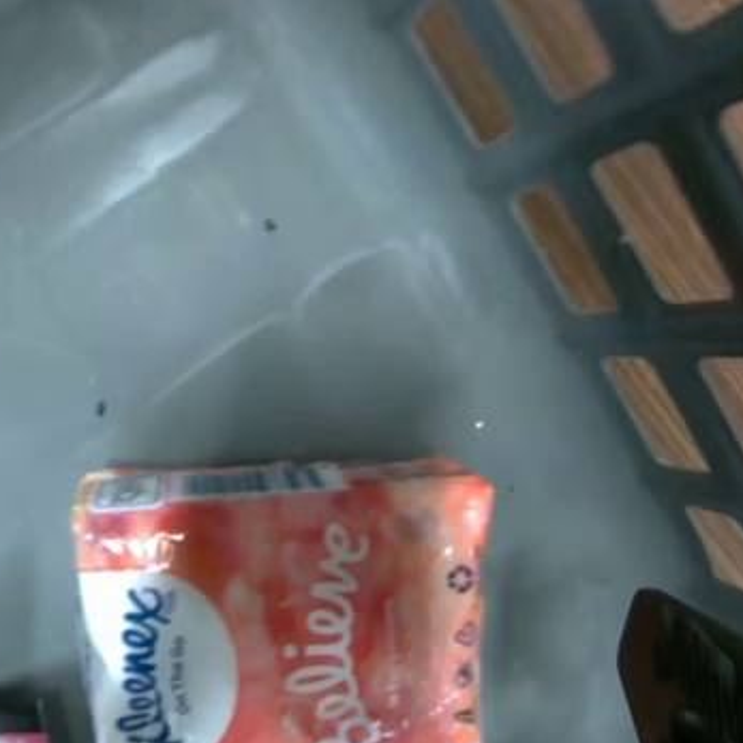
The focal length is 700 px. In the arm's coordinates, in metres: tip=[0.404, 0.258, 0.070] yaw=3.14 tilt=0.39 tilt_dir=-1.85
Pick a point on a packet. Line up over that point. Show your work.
Packet: pixel (281, 583)
Where the gripper would land: (255, 575)
Error right in the image ≈ 0.004 m
Error up in the image ≈ -0.002 m
Image right, in the arm's axes = (cos(yaw), sin(yaw)) = (cos(3.14), sin(3.14)) = (-1.000, 0.002)
Image up, in the arm's axes = (-sin(yaw), cos(yaw)) = (-0.002, -1.000)
Move = error right × image right + error up × image up = 0.004 × (-1.000, 0.002) + (-0.002) × (-0.002, -1.000) = (-0.004, 0.002) m
Goal = tip + move = (0.404, 0.258) + (-0.004, 0.002) = (0.400, 0.260) m
Distance to move = √((-0.004)² + 0.002²) = 0.004 m
Lined up already (within 0.02 m)? 0.004 < 0.02, so yes
